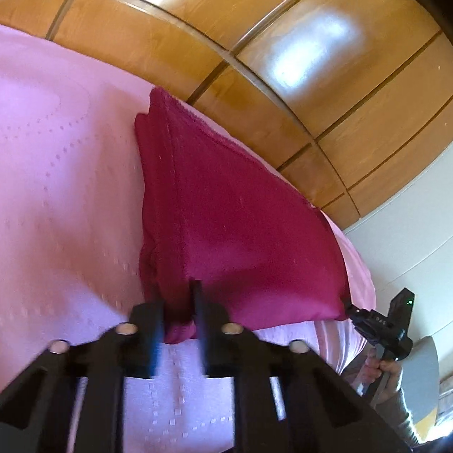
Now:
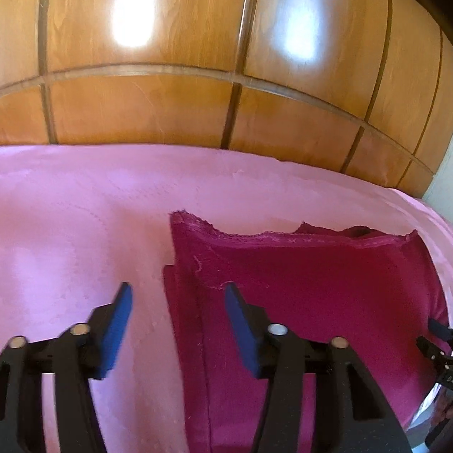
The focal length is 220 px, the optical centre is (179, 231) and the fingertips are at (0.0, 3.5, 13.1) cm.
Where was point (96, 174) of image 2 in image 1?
[86, 68]
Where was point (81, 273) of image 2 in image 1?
[61, 112]
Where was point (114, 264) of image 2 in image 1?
[92, 117]
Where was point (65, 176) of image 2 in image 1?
[58, 59]
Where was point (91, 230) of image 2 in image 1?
[76, 93]
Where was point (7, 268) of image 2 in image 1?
out of view
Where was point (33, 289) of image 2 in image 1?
[9, 109]
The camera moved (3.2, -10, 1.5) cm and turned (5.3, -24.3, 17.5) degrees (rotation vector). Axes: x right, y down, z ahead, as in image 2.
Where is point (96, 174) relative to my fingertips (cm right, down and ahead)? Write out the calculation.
Match in image 1: (86, 68)
Lens distortion: too large to triangulate
Depth: about 29.2 cm
Right of the camera: about -11.9 cm
Down from the camera: about -8.1 cm
Offset = (right, down, depth) - fingertips = (-11.9, -8.1, 29.2) - (0.0, 3.5, 13.1) = (-11.9, -11.6, 16.1) cm
Is that point where the fingertips would close? no
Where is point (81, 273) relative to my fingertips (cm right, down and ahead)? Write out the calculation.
Match in image 1: (61, 112)
Lens distortion: too large to triangulate
Depth: about 17.9 cm
Right of the camera: about -8.7 cm
Down from the camera: about 3.7 cm
Offset = (right, down, depth) - fingertips = (-8.7, 3.7, 17.9) - (0.0, 3.5, 13.1) = (-8.7, 0.2, 4.8) cm
Is that point where the fingertips would close? no
